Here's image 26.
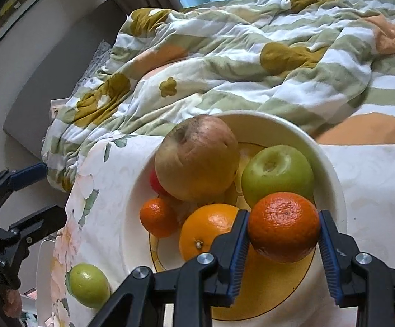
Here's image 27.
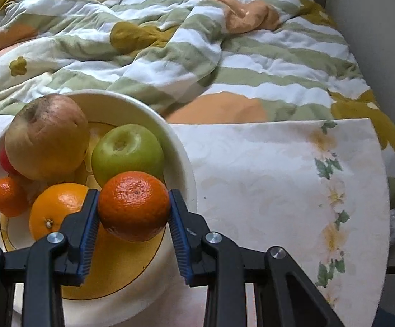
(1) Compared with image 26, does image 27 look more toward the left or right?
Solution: Right
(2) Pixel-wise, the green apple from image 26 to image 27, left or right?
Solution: Left
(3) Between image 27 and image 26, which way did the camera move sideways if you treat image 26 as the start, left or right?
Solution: Right
